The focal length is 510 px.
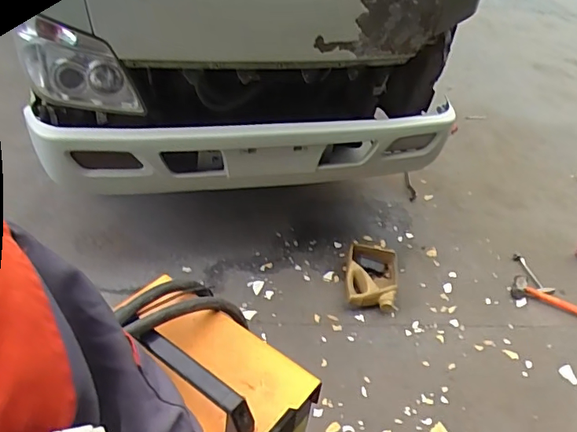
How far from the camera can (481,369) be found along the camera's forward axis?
70.67 inches

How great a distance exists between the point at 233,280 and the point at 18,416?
5.987 ft

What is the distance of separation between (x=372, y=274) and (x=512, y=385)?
651 mm

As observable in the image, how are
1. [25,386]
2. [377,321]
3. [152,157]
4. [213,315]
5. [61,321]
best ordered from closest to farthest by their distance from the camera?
[25,386], [61,321], [213,315], [152,157], [377,321]

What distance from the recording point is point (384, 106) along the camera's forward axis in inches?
88.16

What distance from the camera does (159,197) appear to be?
217.6cm

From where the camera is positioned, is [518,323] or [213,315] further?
[518,323]

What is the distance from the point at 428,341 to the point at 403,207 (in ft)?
2.804

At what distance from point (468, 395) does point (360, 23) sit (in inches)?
50.83

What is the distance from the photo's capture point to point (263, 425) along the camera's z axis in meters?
0.680

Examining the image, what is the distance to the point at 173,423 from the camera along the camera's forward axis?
0.346 meters

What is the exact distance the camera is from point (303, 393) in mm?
717

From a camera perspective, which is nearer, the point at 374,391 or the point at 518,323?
the point at 374,391

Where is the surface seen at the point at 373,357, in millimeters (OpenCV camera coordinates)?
(303, 504, 1801)

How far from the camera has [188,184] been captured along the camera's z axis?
1.797 meters

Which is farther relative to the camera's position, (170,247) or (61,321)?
(170,247)

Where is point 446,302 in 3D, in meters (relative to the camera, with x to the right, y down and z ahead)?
(0.638, 0.348, 2.053)

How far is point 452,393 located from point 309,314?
56.9 centimetres

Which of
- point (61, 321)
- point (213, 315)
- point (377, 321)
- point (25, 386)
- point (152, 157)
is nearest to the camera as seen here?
point (25, 386)

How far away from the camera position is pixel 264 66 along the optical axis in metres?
1.670

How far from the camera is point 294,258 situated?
2.136 meters

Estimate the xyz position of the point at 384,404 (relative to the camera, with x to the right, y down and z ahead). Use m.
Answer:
(0.315, 0.618, 1.659)

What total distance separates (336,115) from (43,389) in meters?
1.670
